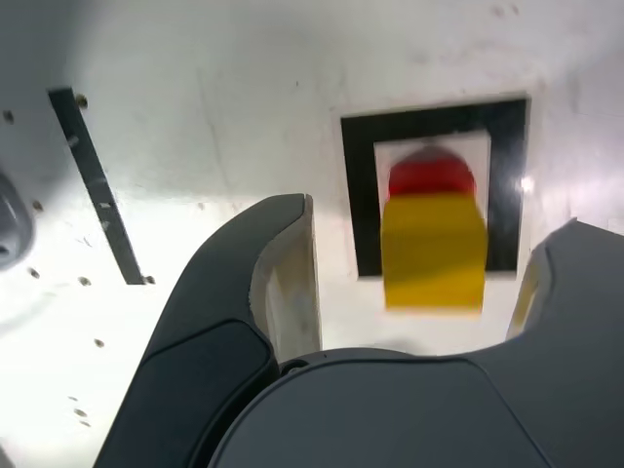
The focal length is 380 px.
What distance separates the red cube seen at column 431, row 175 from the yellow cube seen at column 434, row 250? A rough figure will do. approx 0.05 m
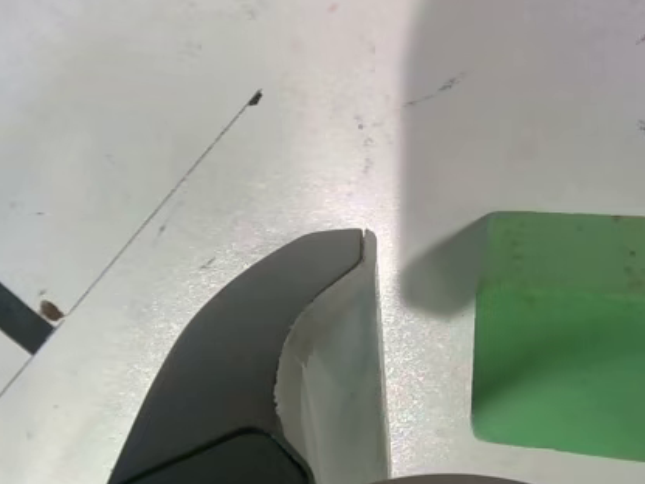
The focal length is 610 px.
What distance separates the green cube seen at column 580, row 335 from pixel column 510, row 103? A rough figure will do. approx 0.06 m
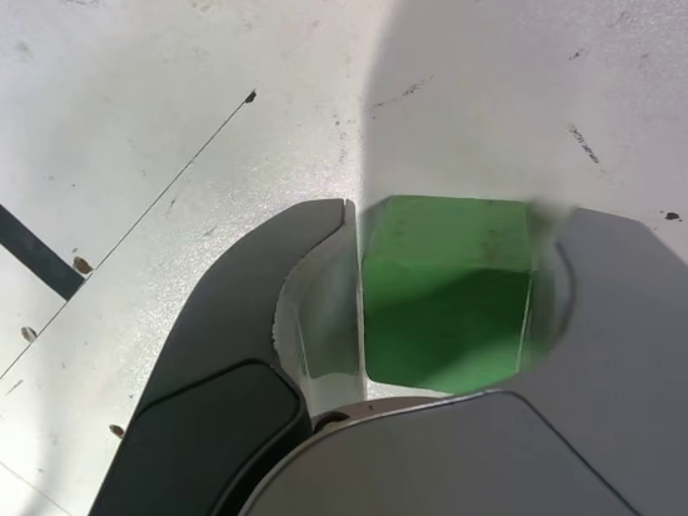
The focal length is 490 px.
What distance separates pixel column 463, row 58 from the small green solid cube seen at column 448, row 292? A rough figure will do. approx 0.06 m
